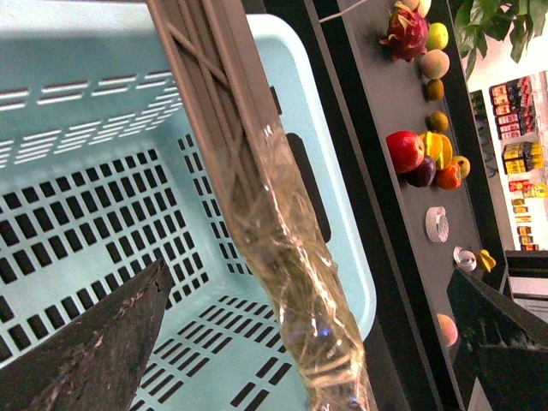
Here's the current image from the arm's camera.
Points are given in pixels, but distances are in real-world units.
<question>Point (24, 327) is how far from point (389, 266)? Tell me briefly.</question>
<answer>Point (389, 266) and point (24, 327) are 574 millimeters apart.</answer>
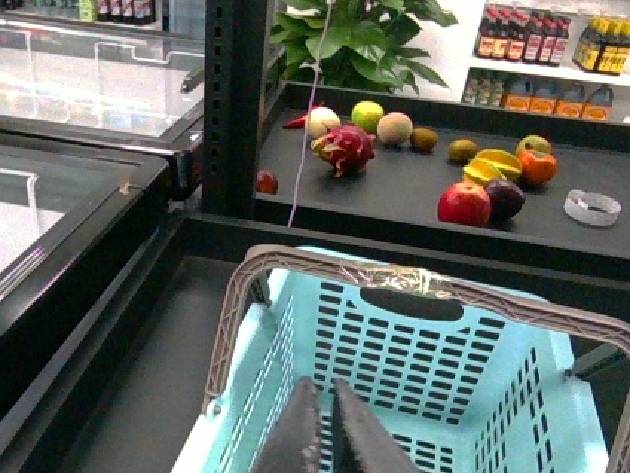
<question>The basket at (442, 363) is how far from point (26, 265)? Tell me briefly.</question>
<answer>Point (26, 265) and the basket at (442, 363) are 479 millimeters apart.</answer>
